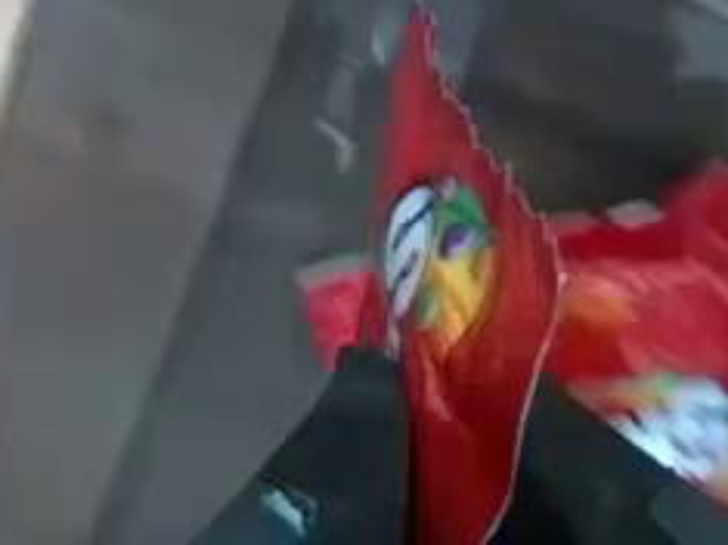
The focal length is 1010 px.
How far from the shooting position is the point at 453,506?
0.082m

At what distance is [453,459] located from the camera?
0.084 m

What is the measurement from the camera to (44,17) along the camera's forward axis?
0.648ft

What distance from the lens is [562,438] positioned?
84 millimetres

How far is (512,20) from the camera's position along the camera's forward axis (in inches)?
7.06

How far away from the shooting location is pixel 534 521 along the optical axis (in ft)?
0.261

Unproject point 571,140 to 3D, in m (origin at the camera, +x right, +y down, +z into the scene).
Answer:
(0.038, -0.024, 0.183)

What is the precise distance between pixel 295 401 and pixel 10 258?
2.69 inches

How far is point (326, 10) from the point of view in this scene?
0.610 feet

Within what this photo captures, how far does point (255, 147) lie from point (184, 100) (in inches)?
0.66

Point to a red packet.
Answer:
(447,311)

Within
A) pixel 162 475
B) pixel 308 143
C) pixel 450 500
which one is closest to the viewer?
pixel 450 500

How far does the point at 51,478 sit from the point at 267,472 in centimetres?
16.7

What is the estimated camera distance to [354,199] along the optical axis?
0.194m

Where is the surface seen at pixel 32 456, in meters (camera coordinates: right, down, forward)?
(-0.075, 0.041, 0.228)

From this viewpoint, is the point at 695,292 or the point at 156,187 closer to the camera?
the point at 695,292

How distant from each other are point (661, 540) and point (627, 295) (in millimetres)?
103
